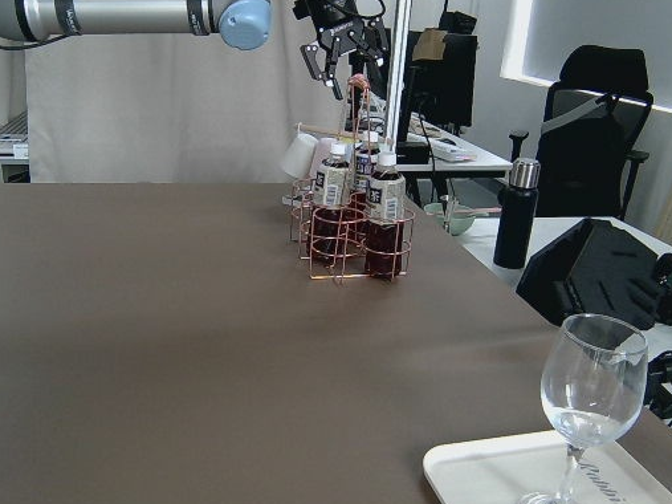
### Of the two, the point at (13, 264) and the point at (506, 279), which one is farther back?
point at (506, 279)

### Does the camera see the point at (110, 330) from a shorter distance than the point at (465, 309)? True or false?
true

### Quick one: depth of the point at (671, 365), in metres?
0.833

### What is the depth value of the point at (316, 321), in metres?
0.898

### How far from the camera would you say the point at (343, 285) is, in metres?
1.024

